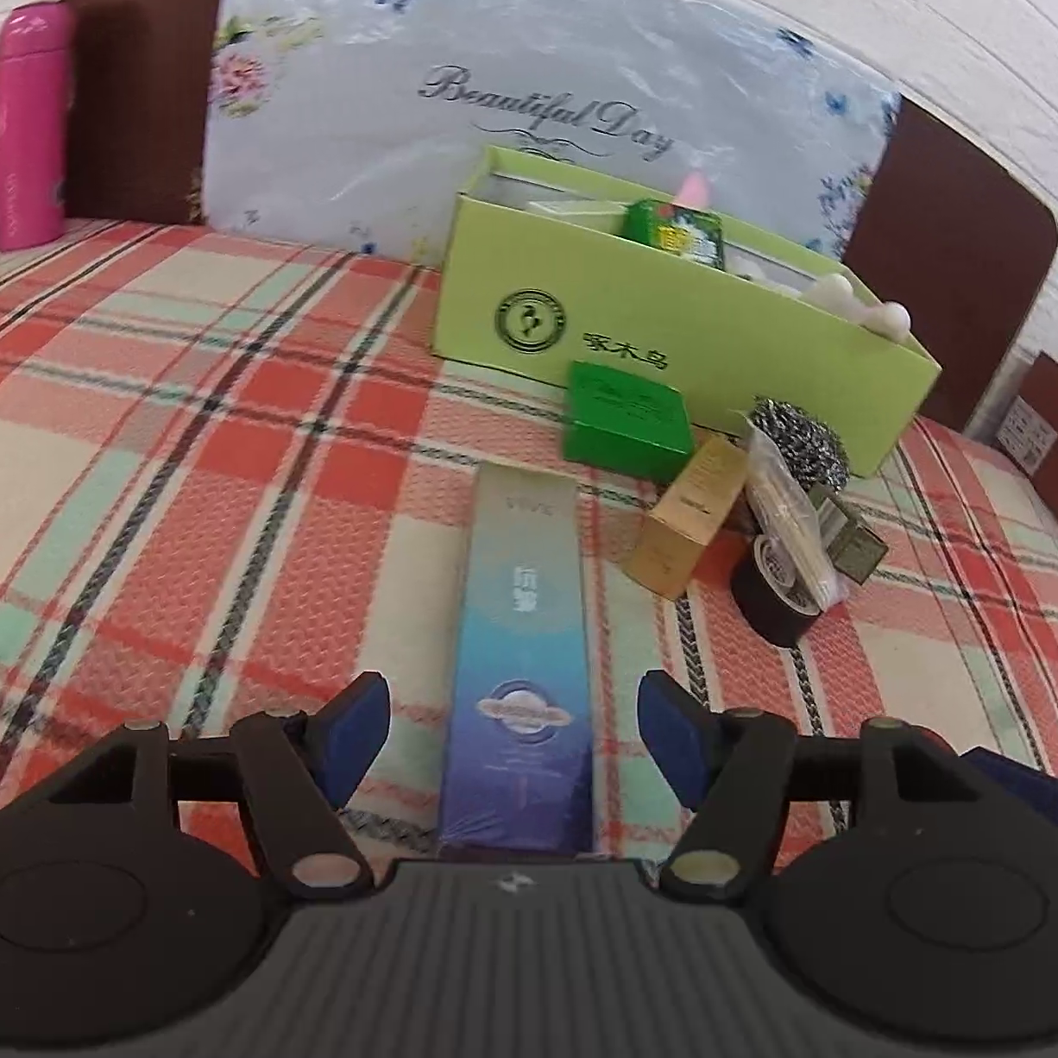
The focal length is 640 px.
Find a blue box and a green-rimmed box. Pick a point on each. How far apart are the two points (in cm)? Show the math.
Blue box: pixel (515, 786), depth ≈ 14.6 cm
Green-rimmed box: pixel (539, 295), depth ≈ 29.5 cm
Gap across the image ≈ 17.5 cm
Depth gap = 29.5 - 14.6 = 14.9 cm
Straight-line distance = sqrt(gap across the image^2 + depth gap^2) = sqrt(17.5^2 + 14.9^2) = 23.0 cm
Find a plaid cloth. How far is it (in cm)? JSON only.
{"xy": [170, 475], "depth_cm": 22.0}
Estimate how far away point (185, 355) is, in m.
0.275
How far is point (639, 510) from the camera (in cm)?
27.4
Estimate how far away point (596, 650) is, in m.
0.213
